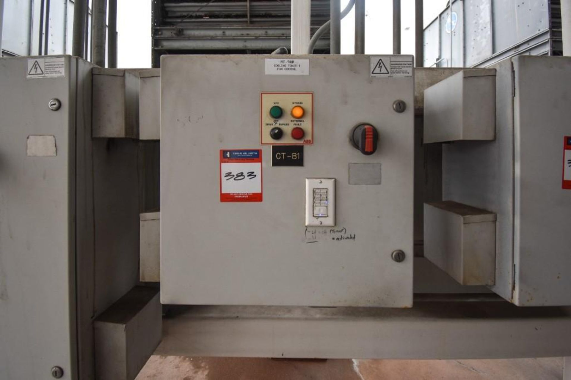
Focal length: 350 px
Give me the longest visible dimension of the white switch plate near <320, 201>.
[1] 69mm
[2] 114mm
2

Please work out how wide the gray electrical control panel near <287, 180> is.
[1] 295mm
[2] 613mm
2

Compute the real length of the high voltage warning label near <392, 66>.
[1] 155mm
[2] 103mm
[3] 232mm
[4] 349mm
2

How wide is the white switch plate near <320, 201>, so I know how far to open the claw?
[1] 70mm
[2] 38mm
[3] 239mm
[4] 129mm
1

